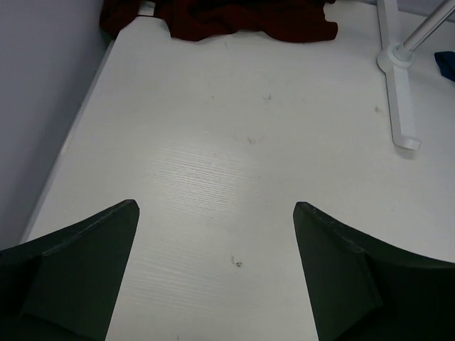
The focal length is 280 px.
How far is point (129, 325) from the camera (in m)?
0.343
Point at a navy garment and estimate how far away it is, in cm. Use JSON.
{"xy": [444, 58], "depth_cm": 51.5}
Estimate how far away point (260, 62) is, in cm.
49.8
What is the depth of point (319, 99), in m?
0.479
